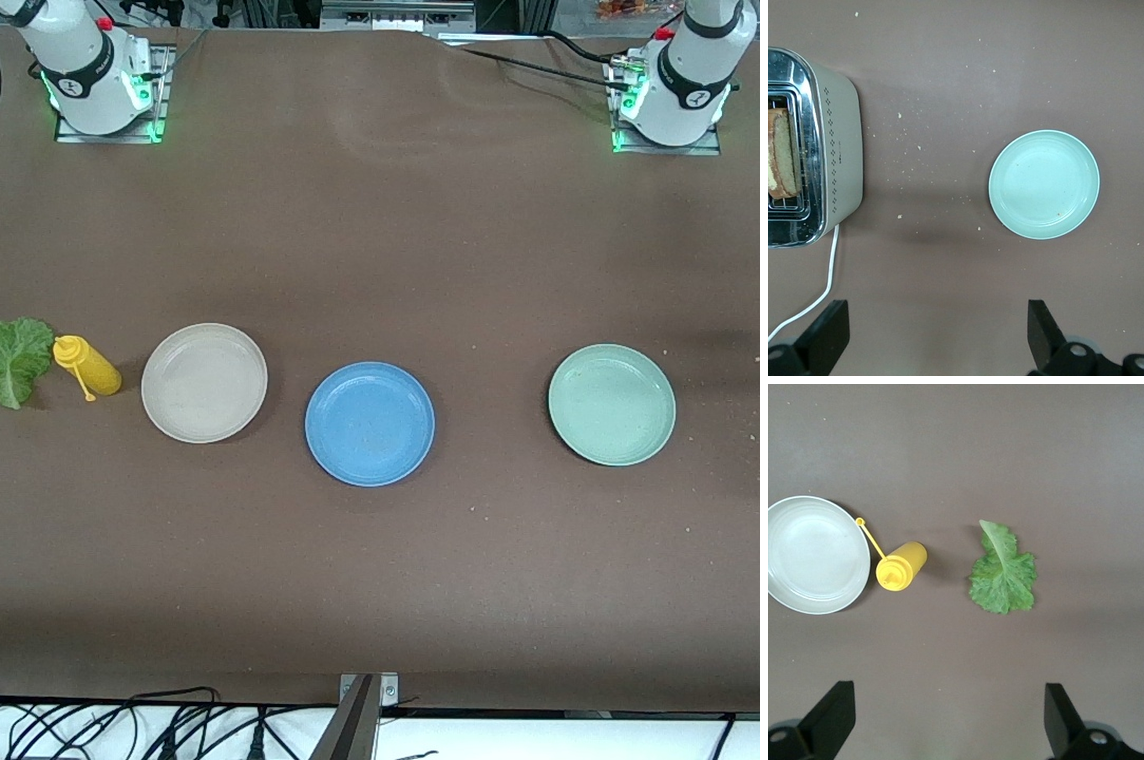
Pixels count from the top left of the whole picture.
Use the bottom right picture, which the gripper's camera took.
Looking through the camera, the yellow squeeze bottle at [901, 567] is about forty-one centimetres away.
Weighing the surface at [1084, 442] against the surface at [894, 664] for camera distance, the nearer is the surface at [1084, 442].
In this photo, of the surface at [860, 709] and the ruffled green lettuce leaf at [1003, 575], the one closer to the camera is the ruffled green lettuce leaf at [1003, 575].
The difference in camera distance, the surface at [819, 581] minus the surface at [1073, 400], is eight centimetres.
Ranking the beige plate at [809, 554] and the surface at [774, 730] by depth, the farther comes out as the beige plate at [809, 554].
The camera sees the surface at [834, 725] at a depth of thirteen centimetres.
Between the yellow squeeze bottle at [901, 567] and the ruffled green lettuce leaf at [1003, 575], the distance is nineteen centimetres.
